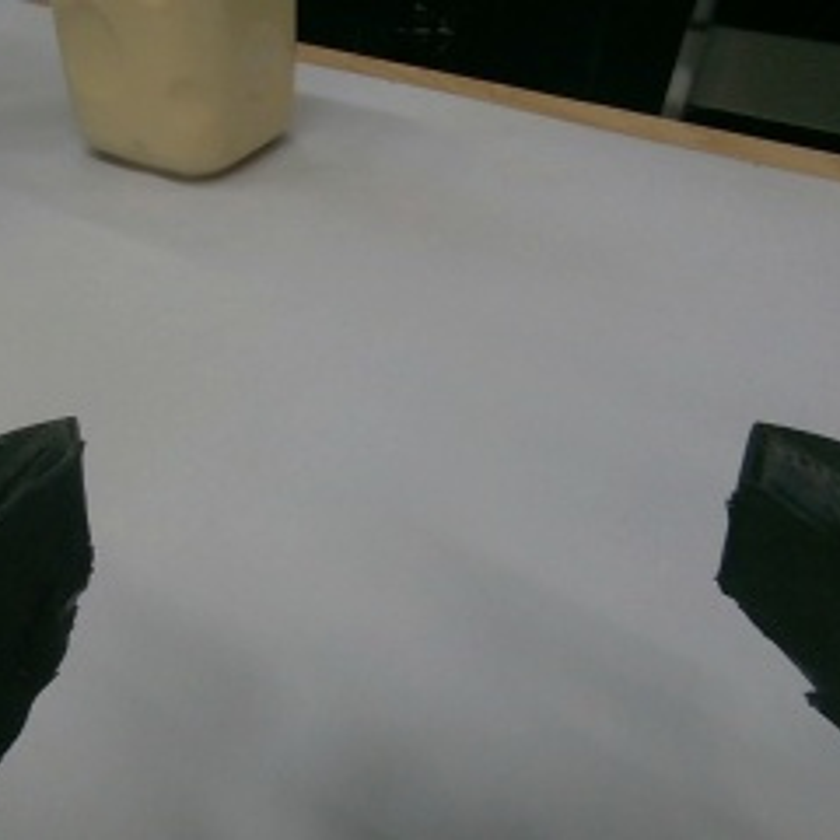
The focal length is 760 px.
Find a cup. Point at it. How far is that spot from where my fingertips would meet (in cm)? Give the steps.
Where the fingertips would meet: at (387, 477), depth ≈ 11.2 cm
Cup: at (176, 78), depth ≈ 29.8 cm
Ahead = object depth - fingertip depth = 29.8 - 11.2 = 18.6 cm
Right of the fingertips ≈ -6.8 cm
Down from the fingertips ≈ -14.3 cm
Straight-line distance = √(ahead² + right² + down²) = √(18.6² + (-6.8)² + (-14.3)²) = 24.4 cm
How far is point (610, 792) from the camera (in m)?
0.142
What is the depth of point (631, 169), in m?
0.352
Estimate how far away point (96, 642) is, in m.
0.164
